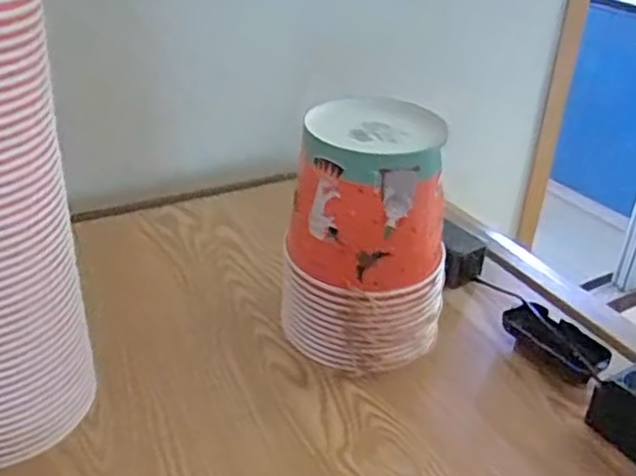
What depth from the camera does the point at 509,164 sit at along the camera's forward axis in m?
2.177

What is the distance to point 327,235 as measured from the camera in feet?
1.978

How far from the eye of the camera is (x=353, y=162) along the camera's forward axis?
56.4 cm

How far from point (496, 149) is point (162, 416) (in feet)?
5.701

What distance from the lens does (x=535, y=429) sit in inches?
24.31

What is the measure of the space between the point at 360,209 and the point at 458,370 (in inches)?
8.31

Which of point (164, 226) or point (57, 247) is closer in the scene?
point (57, 247)

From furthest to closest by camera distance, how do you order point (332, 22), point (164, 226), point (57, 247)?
point (332, 22), point (164, 226), point (57, 247)

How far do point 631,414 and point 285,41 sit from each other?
57.74 inches

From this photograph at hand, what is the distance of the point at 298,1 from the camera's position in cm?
177.4

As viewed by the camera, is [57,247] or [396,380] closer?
[57,247]

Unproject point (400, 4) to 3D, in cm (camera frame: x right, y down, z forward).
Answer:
(21.5, -60.6, 176.1)

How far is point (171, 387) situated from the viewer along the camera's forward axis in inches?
25.80

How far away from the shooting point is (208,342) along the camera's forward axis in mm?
706

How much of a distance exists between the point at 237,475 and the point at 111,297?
289 millimetres

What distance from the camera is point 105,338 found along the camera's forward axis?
27.67 inches

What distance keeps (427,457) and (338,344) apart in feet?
0.433

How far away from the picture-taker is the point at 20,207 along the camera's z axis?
52.1 centimetres

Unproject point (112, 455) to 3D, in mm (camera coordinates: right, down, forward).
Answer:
(-173, 183, 572)

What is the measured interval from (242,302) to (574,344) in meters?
0.351

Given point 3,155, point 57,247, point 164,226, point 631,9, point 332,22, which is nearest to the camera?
point 3,155

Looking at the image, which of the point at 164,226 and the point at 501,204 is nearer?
the point at 164,226

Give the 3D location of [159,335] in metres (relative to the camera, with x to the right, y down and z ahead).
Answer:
(-0.168, 0.103, 0.719)
